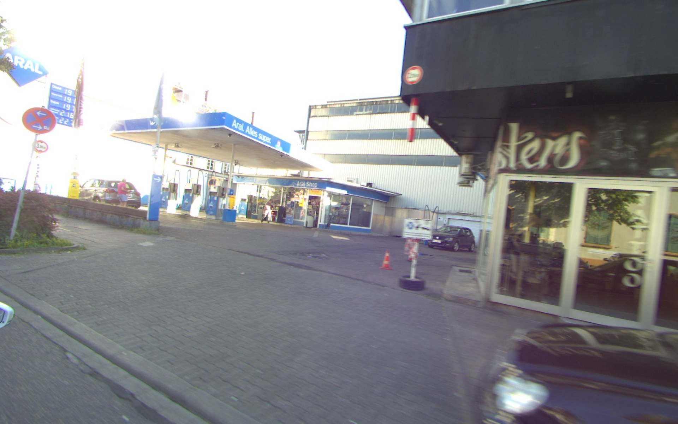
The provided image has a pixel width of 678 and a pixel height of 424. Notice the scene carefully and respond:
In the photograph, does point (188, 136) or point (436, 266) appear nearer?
point (436, 266)

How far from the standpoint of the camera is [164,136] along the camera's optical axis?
17.6 m

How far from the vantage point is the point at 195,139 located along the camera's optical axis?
57.0 ft

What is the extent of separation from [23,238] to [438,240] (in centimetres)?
1737

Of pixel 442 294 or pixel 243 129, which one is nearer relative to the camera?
pixel 442 294

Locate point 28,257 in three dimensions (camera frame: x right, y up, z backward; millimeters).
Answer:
(-5952, -668, -6650)

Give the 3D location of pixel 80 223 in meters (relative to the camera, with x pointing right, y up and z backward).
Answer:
(-9.59, -0.07, -12.83)

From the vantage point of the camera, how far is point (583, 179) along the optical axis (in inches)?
221

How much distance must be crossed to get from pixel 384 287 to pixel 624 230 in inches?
311

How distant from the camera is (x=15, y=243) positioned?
7.04m

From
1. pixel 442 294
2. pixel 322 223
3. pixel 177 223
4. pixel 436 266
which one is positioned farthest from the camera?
pixel 322 223

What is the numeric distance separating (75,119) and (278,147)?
8.51 m

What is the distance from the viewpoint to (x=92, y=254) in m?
7.56

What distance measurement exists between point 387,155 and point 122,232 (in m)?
21.5

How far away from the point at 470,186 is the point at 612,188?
5.49 m

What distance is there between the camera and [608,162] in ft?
17.8

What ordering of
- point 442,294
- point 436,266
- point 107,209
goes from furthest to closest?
point 107,209 > point 436,266 > point 442,294

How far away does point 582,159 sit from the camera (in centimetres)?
565

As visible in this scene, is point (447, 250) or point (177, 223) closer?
point (177, 223)

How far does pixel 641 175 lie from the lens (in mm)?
5201

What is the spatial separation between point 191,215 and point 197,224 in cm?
243

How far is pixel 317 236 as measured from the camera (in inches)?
722

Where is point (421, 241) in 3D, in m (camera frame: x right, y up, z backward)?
(1.66, -0.39, -7.17)
